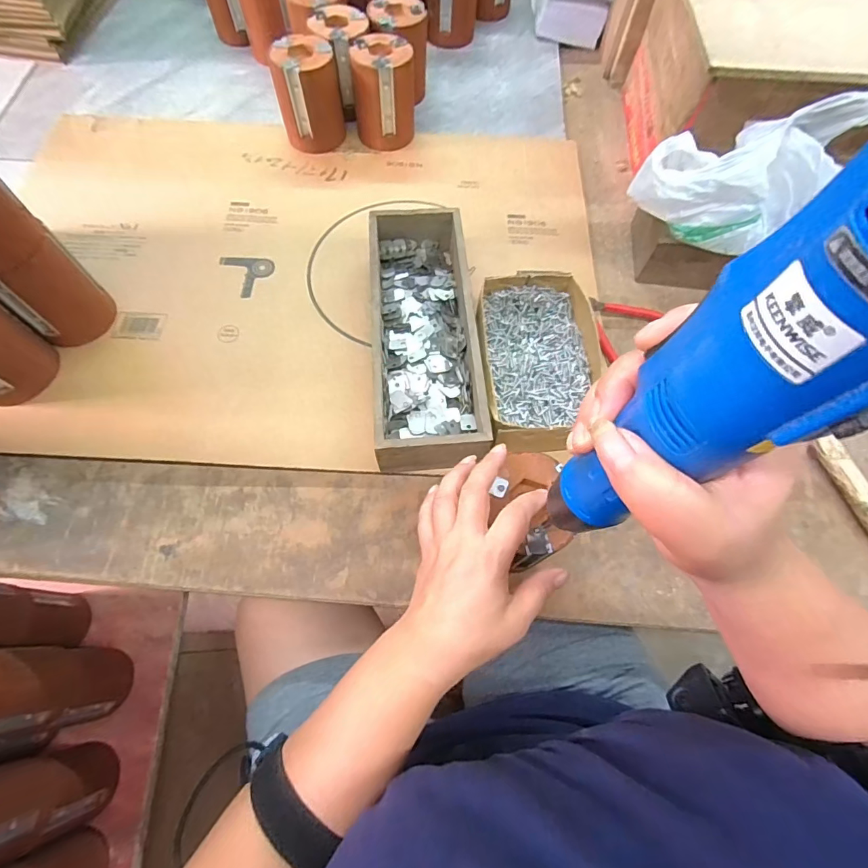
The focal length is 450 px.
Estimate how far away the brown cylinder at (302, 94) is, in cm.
58.9
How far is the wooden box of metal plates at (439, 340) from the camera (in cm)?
46.5
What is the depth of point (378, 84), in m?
0.556
